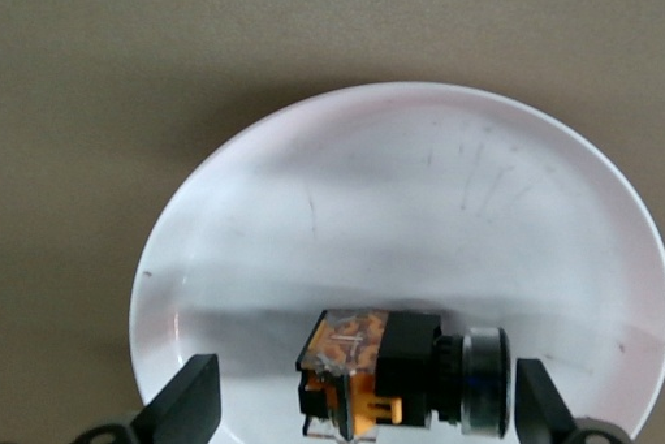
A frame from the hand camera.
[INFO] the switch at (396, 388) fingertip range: 1.2 centimeters
